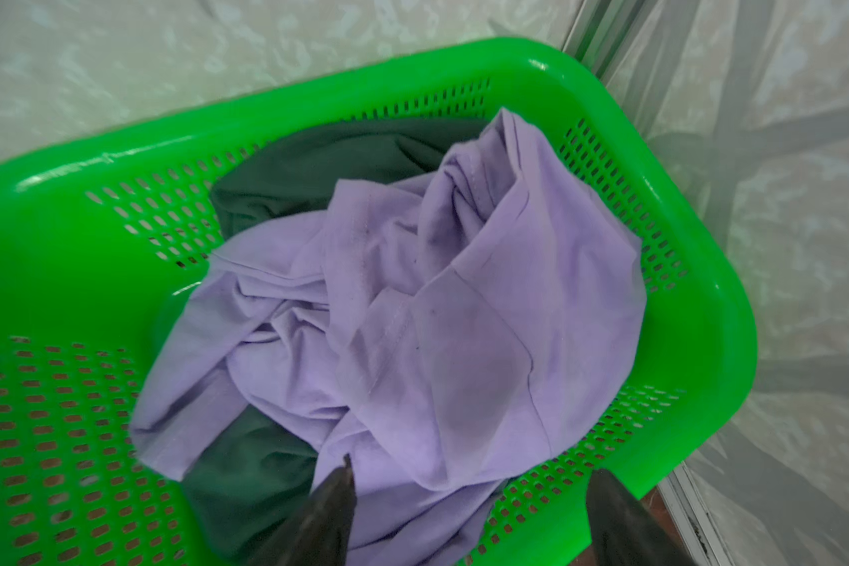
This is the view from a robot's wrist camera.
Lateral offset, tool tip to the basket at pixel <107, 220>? 0.189 m left or so.
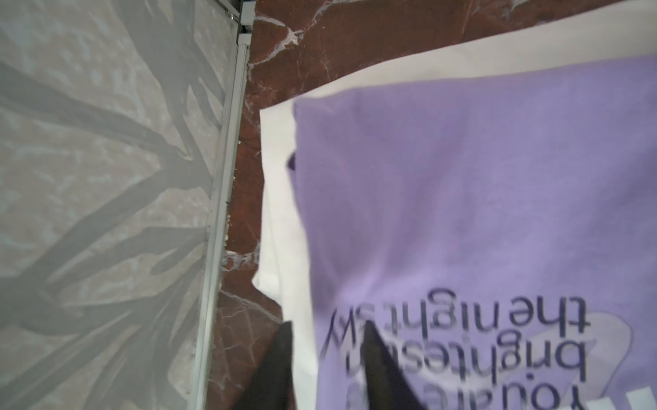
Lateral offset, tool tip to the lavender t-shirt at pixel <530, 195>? 0.100 m right or so.
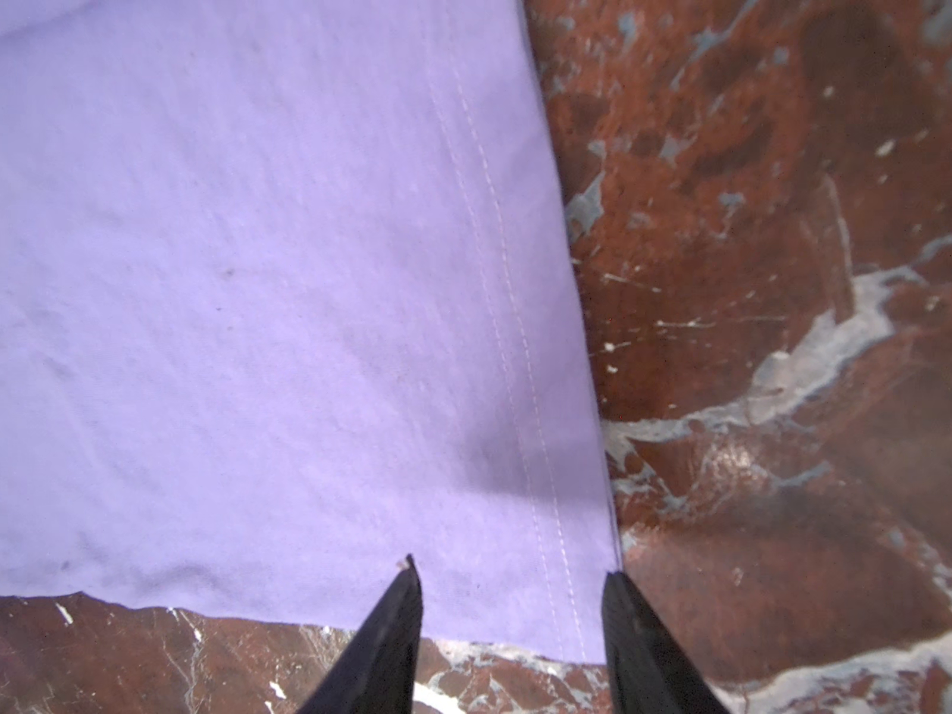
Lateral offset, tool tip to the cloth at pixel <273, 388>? 0.070 m left or so.
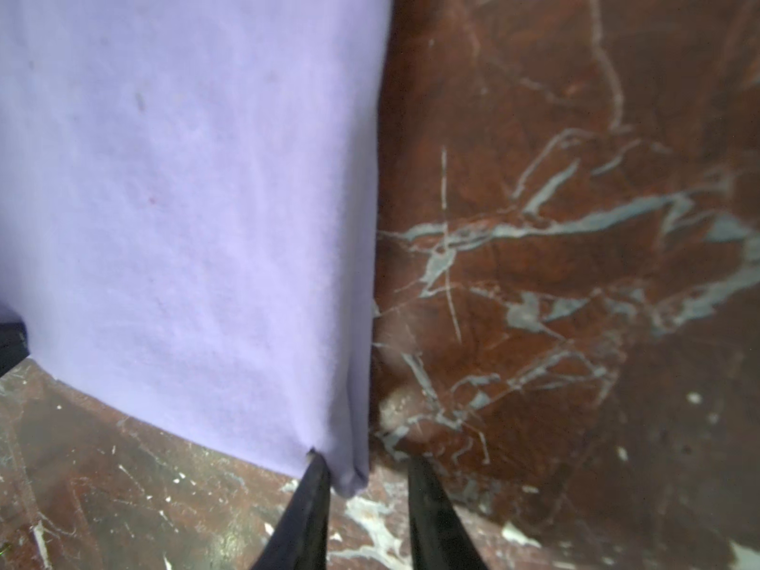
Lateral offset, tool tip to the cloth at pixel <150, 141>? 0.057 m left or so.
